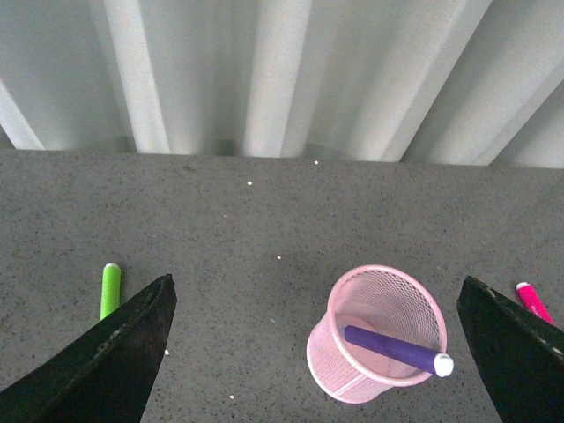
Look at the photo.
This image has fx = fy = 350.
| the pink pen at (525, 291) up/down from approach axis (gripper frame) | Down: 20.9 centimetres |
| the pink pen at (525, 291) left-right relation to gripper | Right |
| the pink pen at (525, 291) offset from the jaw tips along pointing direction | 23.1 centimetres |
